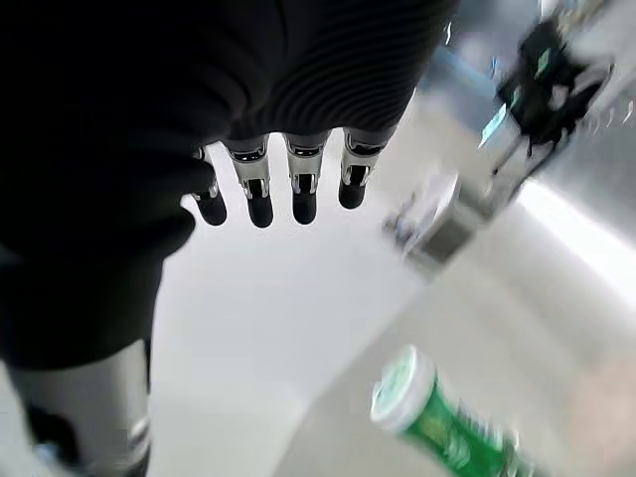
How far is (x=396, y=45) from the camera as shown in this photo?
0.061 m

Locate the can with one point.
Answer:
(437, 423)

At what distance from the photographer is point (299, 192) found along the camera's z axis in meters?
0.167

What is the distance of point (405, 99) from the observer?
7.9 cm

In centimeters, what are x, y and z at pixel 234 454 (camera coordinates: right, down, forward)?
(-16.2, 46.7, 74.1)

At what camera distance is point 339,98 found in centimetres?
7.3

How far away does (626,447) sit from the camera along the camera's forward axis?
17.1 centimetres

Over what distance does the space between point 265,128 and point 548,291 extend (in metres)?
0.403

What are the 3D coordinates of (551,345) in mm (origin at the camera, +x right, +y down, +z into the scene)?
(227, 82, 289)

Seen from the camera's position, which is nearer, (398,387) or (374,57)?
(374,57)

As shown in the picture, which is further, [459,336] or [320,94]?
[459,336]

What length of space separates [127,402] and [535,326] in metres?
0.390

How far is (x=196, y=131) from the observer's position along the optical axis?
0.052 metres

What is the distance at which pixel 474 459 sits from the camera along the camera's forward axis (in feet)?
0.665

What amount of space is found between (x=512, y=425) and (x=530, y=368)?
0.200 ft

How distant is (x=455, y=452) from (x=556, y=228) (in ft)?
1.348

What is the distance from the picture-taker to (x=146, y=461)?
69 mm

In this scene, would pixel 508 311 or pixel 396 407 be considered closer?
pixel 396 407
